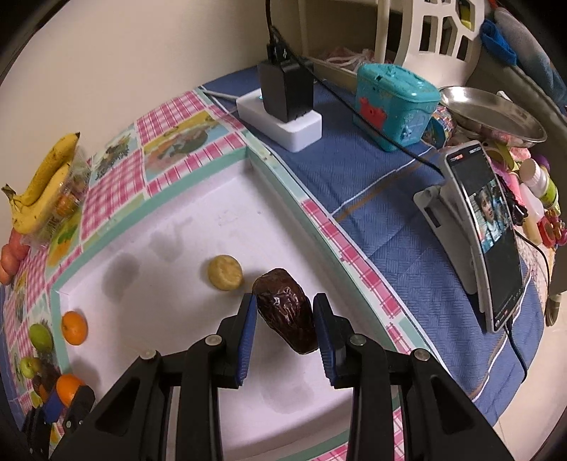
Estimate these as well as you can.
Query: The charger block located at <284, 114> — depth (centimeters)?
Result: About 19.0 centimeters from the camera.
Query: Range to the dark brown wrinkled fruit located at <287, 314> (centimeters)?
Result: The dark brown wrinkled fruit located at <287, 314> sits about 11.0 centimeters away.
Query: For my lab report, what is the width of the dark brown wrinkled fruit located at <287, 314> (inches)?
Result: Roughly 1.1 inches.
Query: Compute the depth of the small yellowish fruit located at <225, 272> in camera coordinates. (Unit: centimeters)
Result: Approximately 14.3 centimeters.
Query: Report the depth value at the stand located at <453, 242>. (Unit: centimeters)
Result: Somewhere near 15.3 centimeters.
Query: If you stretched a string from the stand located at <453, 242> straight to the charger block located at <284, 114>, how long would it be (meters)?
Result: Straight line: 0.204 meters.
